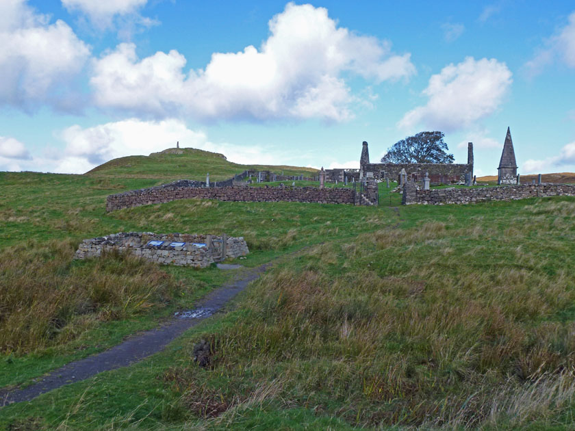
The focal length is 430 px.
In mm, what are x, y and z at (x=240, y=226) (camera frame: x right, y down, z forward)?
(-2621, 593, 24062)

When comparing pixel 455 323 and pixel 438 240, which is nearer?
pixel 455 323

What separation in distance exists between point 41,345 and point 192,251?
7668 millimetres

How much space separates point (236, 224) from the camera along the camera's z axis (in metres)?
24.3

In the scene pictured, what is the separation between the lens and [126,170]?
6744cm

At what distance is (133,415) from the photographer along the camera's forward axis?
538 cm

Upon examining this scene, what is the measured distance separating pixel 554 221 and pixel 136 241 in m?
19.4

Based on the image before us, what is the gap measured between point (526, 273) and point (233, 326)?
914cm

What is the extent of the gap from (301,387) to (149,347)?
3.11 meters

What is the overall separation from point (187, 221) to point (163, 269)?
12.1 m

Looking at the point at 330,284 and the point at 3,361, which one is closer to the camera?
the point at 3,361

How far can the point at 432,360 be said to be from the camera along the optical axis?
776 cm

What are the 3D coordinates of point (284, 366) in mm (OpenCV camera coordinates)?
(-51, 2485, 7086)

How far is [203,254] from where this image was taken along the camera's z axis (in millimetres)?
15055

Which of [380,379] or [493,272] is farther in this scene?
[493,272]

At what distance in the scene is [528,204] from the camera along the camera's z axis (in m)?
29.5

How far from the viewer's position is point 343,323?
8.80 metres

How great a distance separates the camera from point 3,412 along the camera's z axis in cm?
530

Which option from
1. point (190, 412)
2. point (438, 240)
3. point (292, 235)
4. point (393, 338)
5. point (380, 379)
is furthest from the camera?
point (292, 235)

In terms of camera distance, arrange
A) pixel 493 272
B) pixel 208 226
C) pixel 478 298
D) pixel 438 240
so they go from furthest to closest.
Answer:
pixel 208 226
pixel 438 240
pixel 493 272
pixel 478 298

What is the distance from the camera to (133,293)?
10.5 m

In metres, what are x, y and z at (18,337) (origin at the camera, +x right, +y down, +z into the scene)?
(-4.93, 2.24, 7.89)

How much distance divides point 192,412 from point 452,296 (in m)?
7.67
